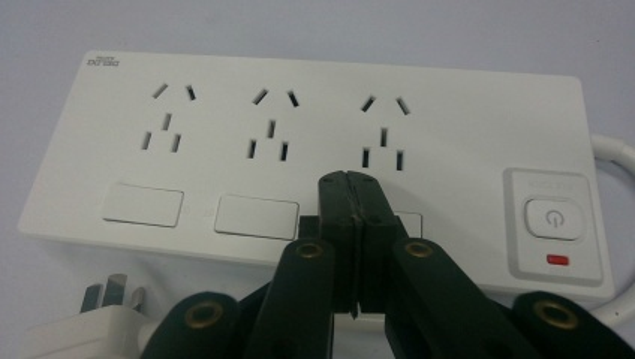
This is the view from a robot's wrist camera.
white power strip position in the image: (300, 127)
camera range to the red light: 10.4 cm.
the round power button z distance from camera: 10.9 cm.
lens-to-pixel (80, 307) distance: 13.6 cm.
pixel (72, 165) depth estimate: 13.1 cm.
